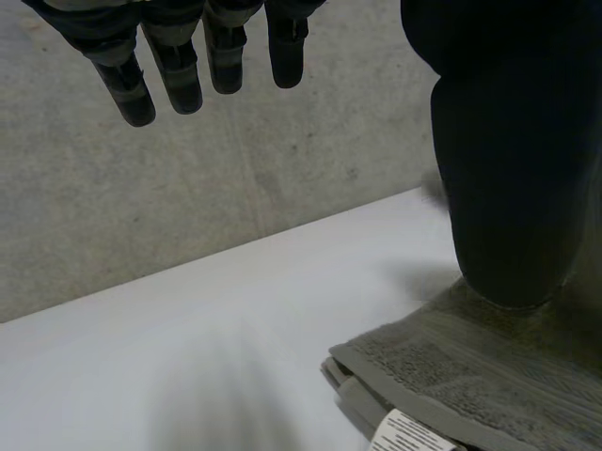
Question: Depth of the surface at (265, 384) from the viewer? (Unit: centimetres) Reply in plain English.
Answer: The camera is 32.6 centimetres from the surface at (265, 384).

Question: Depth of the surface at (56, 130) from the viewer? (Unit: centimetres) Reply in plain English.
Answer: The camera is 55.0 centimetres from the surface at (56, 130).

Question: Depth of the surface at (355, 357) from the viewer? (Unit: centimetres) Reply in plain English.
Answer: The camera is 31.5 centimetres from the surface at (355, 357).

Question: Depth of the surface at (118, 116) from the viewer? (Unit: centimetres) Reply in plain English.
Answer: The camera is 57.8 centimetres from the surface at (118, 116).

